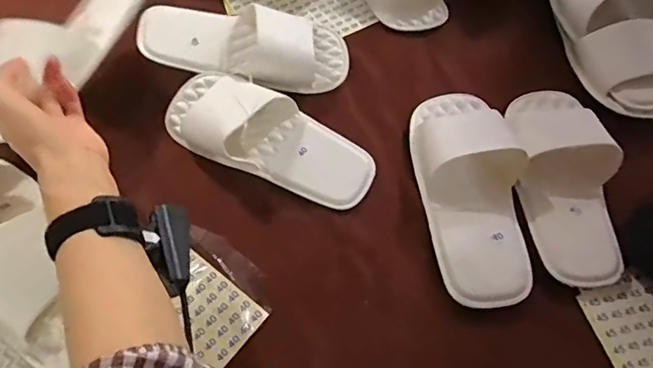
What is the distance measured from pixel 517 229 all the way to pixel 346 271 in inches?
6.74

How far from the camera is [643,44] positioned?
1.764ft

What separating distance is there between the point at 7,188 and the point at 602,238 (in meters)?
0.578

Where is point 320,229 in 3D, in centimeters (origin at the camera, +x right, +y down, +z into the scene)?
(-0.5, 4.4, 46.6)

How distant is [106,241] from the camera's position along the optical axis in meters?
0.324

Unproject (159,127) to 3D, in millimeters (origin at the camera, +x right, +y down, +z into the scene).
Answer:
(-184, -63, 534)

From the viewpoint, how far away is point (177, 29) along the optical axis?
21.43 inches

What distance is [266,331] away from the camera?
423 millimetres

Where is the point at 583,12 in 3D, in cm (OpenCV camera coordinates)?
(31.5, -21.0, 58.5)

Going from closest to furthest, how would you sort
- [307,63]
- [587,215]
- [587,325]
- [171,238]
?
1. [171,238]
2. [587,325]
3. [587,215]
4. [307,63]

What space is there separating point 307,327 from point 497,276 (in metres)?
0.175

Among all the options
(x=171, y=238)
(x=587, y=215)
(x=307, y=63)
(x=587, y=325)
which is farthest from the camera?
(x=307, y=63)

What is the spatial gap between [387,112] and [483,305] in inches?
9.15

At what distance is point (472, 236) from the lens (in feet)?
1.469

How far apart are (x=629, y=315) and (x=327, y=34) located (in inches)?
16.96

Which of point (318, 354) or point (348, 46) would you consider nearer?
point (318, 354)

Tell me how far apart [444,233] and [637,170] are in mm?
284

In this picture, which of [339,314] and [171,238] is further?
[339,314]

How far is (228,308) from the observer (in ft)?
1.421

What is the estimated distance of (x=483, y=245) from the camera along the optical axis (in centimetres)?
44.5

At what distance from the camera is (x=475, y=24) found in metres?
0.618

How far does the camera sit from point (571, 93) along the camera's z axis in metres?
0.550

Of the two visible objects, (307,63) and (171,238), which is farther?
(307,63)
